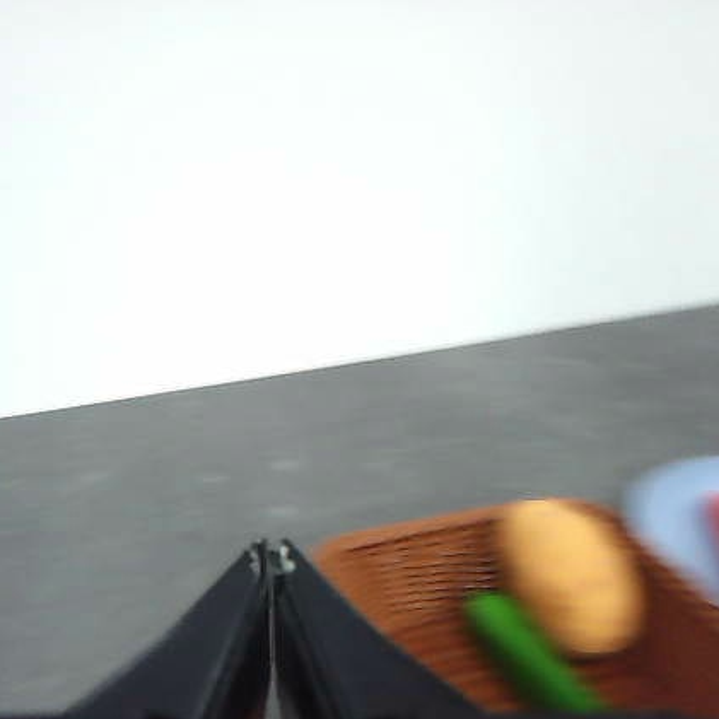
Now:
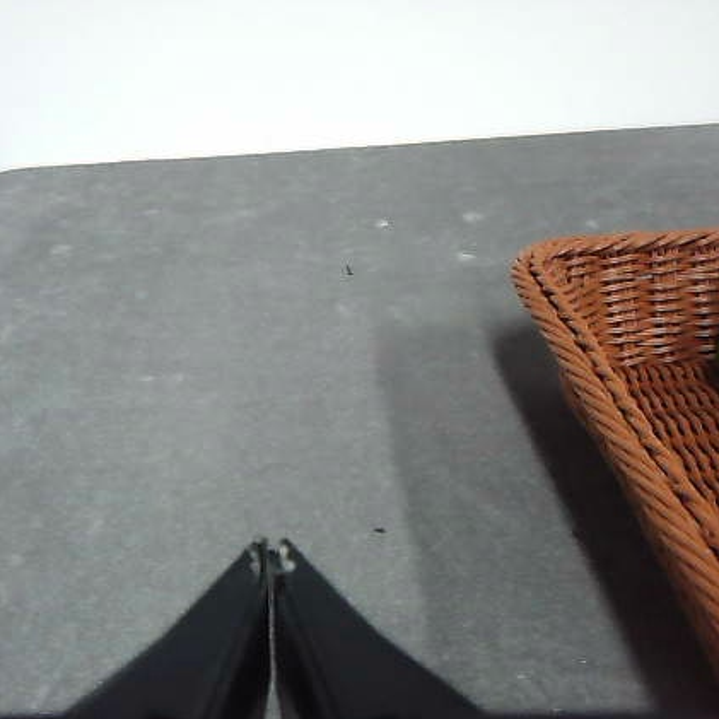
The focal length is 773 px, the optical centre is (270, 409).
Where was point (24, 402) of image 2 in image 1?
out of view
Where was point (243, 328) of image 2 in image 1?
[99, 620]
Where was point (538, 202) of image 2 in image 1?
[336, 445]
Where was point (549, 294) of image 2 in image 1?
hidden
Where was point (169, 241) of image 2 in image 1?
[25, 520]
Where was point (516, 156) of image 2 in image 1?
[317, 392]
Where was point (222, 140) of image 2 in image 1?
[65, 397]
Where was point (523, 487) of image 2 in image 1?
out of view
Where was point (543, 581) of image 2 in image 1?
out of view
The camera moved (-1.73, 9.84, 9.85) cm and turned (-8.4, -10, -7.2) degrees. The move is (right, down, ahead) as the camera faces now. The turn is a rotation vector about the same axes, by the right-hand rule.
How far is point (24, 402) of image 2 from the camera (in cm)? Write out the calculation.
Match in image 1: out of view, so can't triangulate
Depth: about 39.1 cm
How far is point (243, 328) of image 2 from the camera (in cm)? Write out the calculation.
Match in image 1: (99, 620)
Lens distortion: small
With the camera's turn undone = (99, 620) rotated by (8.4, 10, 7.2) degrees = (222, 485)
Shift in y = 485 - 328 = 157 px
Pixels from centre = 485 - 409 = 76 px
Depth = (focal length * move down - pixels from centre * move ahead) / shift = (773 * 9.84 - 76 * 9.85) / 157 = (7606.32 - 748.6) / 157 = 6857.72 / 157 = 43.7 cm
